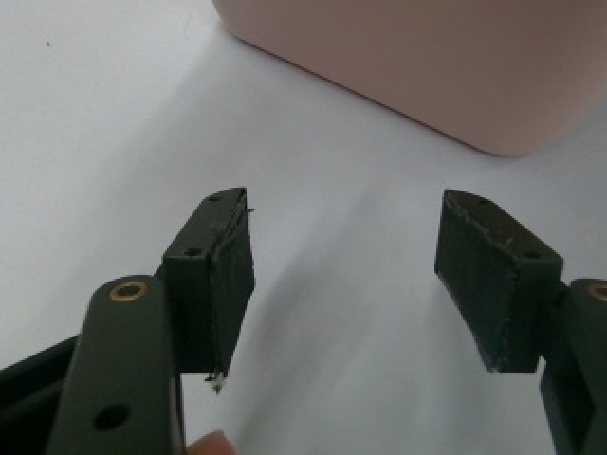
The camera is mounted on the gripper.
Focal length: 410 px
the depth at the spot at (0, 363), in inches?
5.2 inches
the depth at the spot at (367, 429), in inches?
4.6 inches
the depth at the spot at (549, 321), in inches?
3.0 inches
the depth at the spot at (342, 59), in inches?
5.8 inches
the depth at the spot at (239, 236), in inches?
3.7 inches
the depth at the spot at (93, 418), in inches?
2.0 inches
